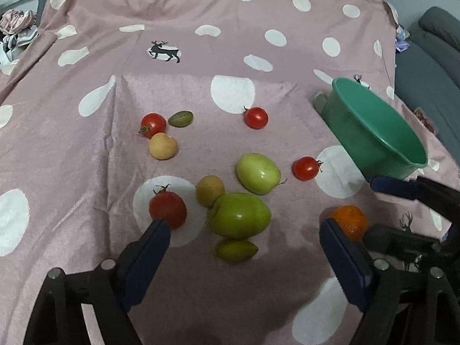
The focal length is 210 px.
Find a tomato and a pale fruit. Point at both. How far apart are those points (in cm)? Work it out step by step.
Tomato: pixel (152, 123), depth ≈ 20.5 cm
Pale fruit: pixel (211, 187), depth ≈ 18.2 cm
Offset across the image ≈ 9.2 cm
Depth offset = 20.5 - 18.2 = 2.3 cm
Distance = sqrt(offset across the image^2 + depth offset^2) = sqrt(9.2^2 + 2.3^2) = 9.5 cm
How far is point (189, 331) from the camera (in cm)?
10.9
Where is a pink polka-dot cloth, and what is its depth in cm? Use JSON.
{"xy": [137, 37], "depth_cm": 35.9}
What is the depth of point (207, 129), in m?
0.26
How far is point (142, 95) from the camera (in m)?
0.23
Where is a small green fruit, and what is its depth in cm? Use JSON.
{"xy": [230, 250], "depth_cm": 15.4}
